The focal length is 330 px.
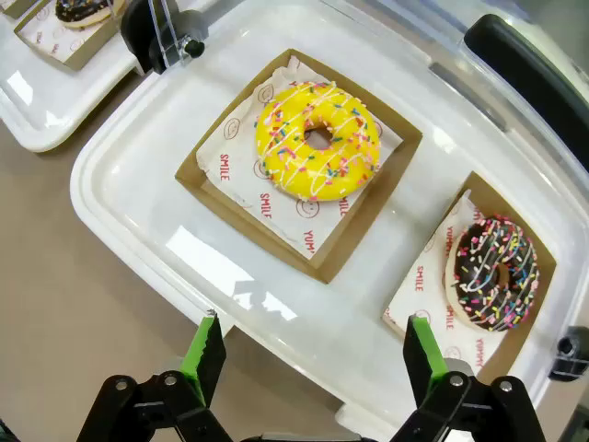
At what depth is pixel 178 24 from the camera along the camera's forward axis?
205 mm

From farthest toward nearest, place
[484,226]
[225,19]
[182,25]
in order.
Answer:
[225,19], [484,226], [182,25]

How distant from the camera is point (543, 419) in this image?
0.25 m

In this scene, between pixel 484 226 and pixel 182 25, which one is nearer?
pixel 182 25

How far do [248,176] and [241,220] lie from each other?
0.04 meters

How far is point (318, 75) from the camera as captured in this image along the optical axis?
0.25m

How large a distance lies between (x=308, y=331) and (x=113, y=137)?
213 mm

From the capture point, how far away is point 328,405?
0.24 metres

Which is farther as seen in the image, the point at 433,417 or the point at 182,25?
the point at 182,25

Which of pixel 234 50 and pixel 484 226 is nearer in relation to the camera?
pixel 484 226

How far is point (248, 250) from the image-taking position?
0.801 feet

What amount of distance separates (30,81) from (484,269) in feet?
1.51

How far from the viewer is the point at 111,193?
234 mm

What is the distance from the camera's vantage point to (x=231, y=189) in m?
0.25

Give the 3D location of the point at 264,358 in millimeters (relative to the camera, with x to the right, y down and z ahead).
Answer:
(-23, 99, 239)

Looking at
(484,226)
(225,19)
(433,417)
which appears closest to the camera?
(433,417)

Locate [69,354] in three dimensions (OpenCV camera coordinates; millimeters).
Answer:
(-189, 106, 221)

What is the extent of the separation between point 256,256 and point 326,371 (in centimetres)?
10.1

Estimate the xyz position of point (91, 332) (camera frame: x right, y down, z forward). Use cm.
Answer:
(-16.5, 8.5, 22.7)

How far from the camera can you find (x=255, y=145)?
0.26 meters

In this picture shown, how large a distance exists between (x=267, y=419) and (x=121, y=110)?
0.27m

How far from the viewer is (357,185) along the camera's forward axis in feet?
0.77

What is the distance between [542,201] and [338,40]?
0.865ft
